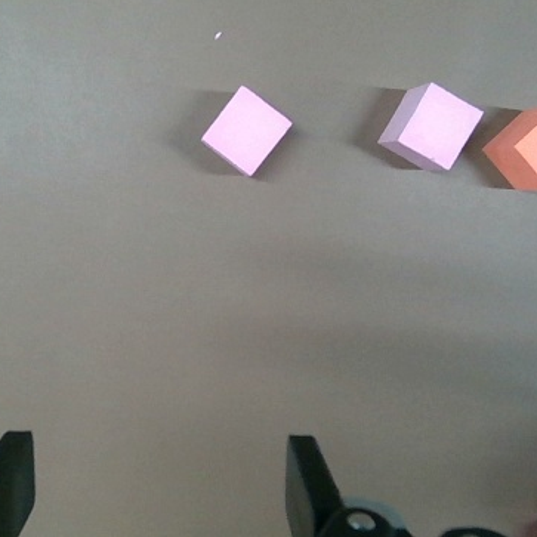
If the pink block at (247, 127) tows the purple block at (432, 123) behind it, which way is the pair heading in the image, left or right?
left

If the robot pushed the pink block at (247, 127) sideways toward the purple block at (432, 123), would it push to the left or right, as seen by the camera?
right

